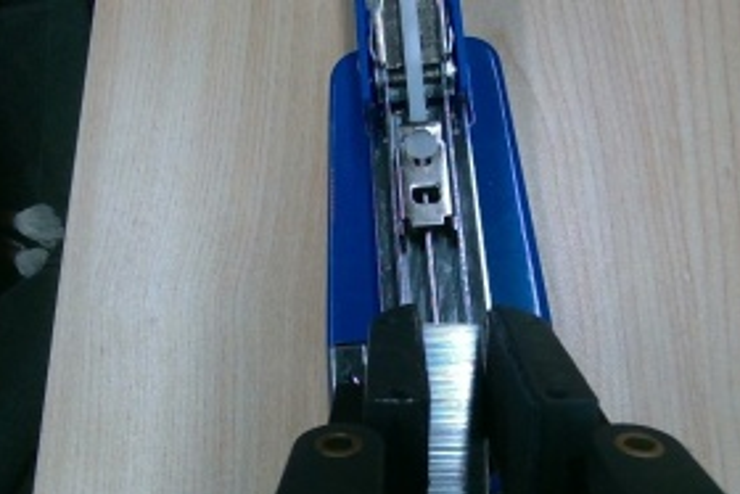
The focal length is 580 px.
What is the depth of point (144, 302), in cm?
16.2
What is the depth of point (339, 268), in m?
0.15
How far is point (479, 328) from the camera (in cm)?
9.9
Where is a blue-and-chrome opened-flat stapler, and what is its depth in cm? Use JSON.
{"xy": [434, 244], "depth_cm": 13.0}
